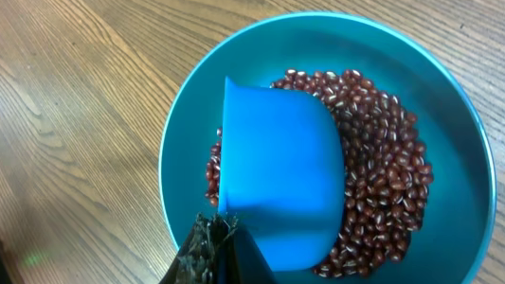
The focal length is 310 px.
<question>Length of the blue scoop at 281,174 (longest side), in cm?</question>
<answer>I'd say 7.3cm.</answer>
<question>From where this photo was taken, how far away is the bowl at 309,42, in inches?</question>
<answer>Roughly 7.1in.</answer>
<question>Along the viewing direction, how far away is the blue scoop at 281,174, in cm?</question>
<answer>I'd estimate 10.7cm.</answer>
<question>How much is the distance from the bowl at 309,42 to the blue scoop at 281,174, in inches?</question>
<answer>Close to 4.1in.</answer>
